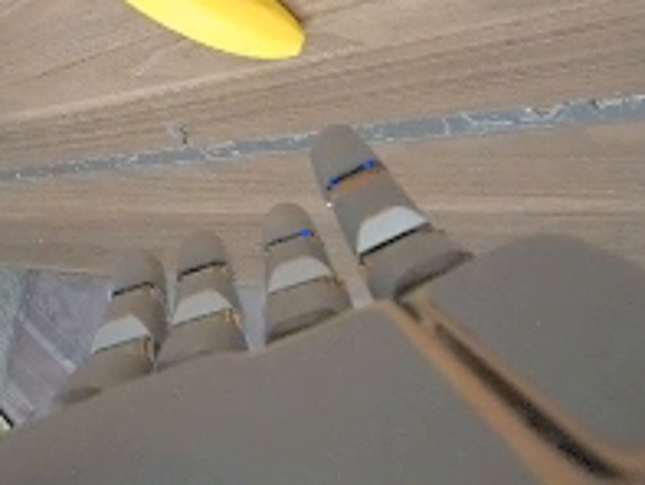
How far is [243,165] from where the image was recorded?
0.555 metres

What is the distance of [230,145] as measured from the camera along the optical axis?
533mm

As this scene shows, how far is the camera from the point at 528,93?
41.8 centimetres

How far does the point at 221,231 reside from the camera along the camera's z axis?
0.688 metres

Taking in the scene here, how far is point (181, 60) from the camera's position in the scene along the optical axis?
1.463ft

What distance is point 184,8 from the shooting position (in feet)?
1.146

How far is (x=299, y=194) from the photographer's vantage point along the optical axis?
580 millimetres

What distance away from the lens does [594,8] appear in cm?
35.8
